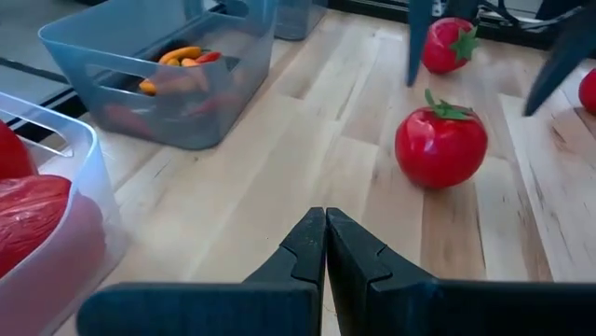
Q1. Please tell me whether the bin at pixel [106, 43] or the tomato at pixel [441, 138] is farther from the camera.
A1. bin

